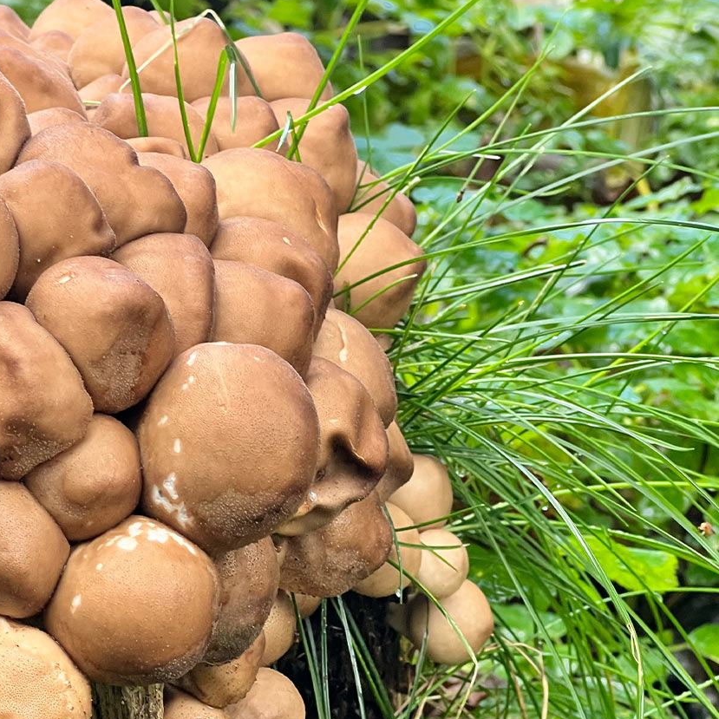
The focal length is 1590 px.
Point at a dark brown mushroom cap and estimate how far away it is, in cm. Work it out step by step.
Position in the image: (227, 444)
Edges: (210, 551), (245, 347)
Apparent size = sqrt((245 - 210)**2 + (551 - 347)**2) = 207 px
True size ~ 4.0 cm
Distance = focal length * true size / apparent size = 1590 * 4.0 / 207 = 30.7 cm
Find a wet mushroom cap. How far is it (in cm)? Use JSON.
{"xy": [5, 702], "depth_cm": 29.7}
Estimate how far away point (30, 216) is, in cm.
30.7
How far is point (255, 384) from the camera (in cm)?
30.4
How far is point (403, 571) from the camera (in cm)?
40.6
